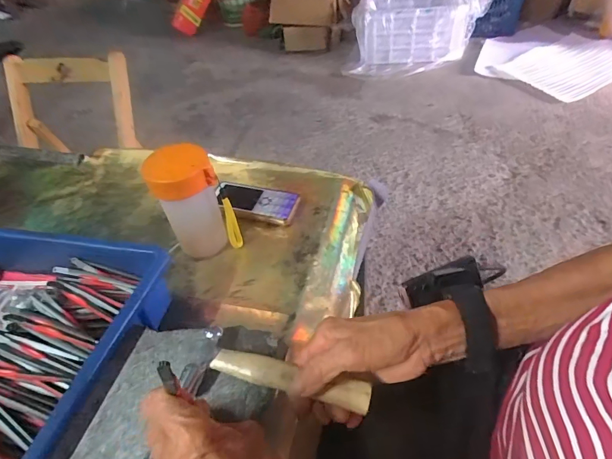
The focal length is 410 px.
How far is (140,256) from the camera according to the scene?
0.433m

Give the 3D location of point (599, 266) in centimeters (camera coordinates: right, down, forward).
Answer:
(22.0, 2.8, 30.7)

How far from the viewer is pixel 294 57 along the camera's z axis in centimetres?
218.6

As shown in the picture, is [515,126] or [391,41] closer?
[515,126]

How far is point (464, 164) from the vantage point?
4.841 ft

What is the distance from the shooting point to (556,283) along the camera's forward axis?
31.0cm

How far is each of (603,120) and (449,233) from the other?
0.890m

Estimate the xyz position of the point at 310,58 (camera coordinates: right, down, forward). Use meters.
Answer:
(0.022, -0.901, 2.156)

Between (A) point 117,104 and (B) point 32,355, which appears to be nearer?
(B) point 32,355

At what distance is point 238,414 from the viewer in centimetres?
31.9

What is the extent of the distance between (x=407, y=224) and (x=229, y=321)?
0.935 meters

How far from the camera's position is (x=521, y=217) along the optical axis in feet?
4.106

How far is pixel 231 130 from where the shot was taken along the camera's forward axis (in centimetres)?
182.3

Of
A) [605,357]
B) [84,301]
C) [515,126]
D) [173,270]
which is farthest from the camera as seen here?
[515,126]

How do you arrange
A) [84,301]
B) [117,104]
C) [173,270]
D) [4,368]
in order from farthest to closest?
[117,104], [173,270], [84,301], [4,368]

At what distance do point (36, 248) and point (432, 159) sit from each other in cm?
132.5

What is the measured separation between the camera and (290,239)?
0.529 meters

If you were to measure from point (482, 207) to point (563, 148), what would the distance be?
458 mm

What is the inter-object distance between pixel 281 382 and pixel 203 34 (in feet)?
8.780

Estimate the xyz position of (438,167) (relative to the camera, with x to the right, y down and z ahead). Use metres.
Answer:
(0.478, -0.221, 1.473)

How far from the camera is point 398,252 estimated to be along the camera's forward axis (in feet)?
3.968

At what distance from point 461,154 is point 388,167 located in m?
0.279
